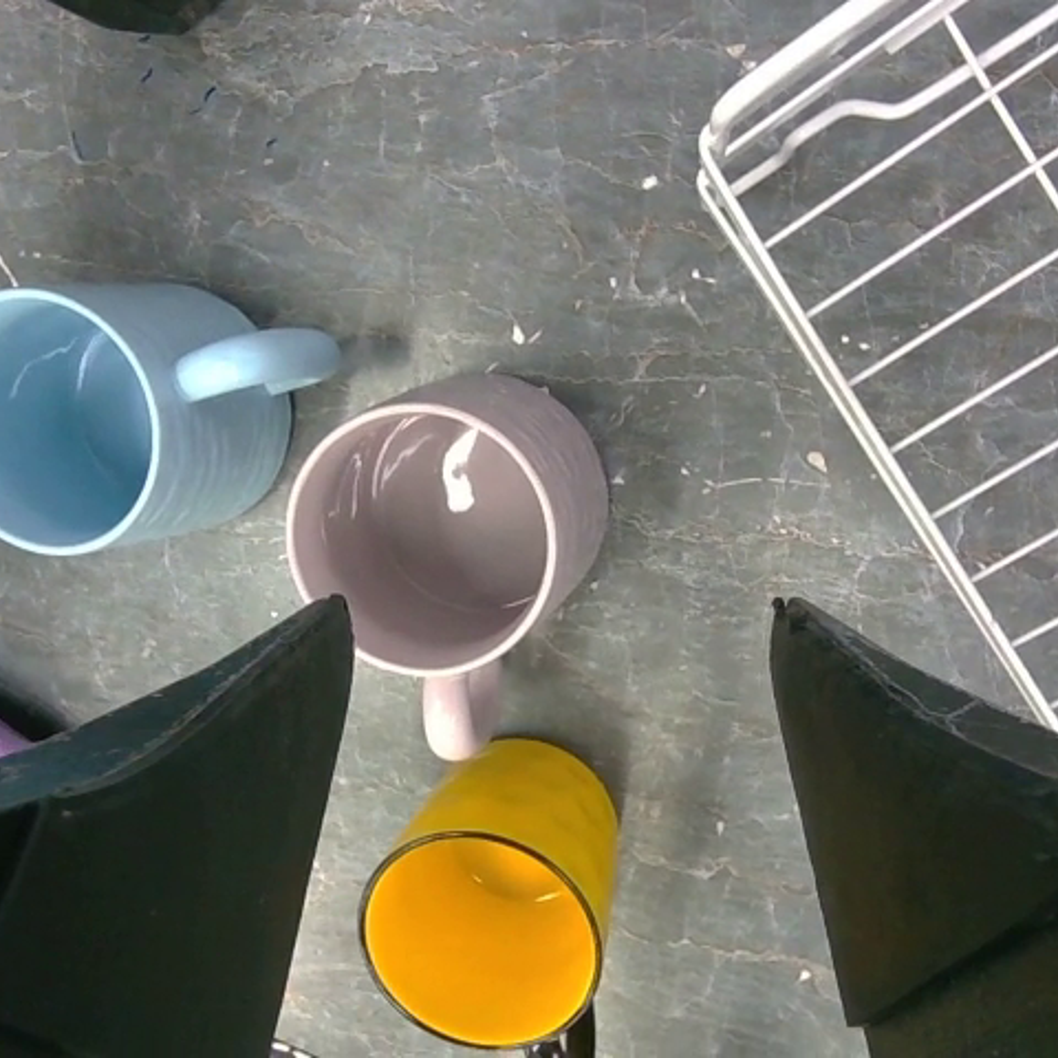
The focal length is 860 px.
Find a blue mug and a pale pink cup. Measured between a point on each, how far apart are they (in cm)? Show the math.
Blue mug: at (100, 417), depth: about 35.8 cm
Pale pink cup: at (448, 508), depth: about 36.0 cm
Difference in the image plane: about 15.1 cm
Depth difference = 36.0 - 35.8 = 0.2 cm
Total distance = sqrt(difference in the image plane^2 + depth difference^2) = sqrt(15.1^2 + 0.2^2) = 15.1 cm
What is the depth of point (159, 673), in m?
0.399
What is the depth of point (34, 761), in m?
0.080
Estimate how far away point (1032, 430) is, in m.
0.318
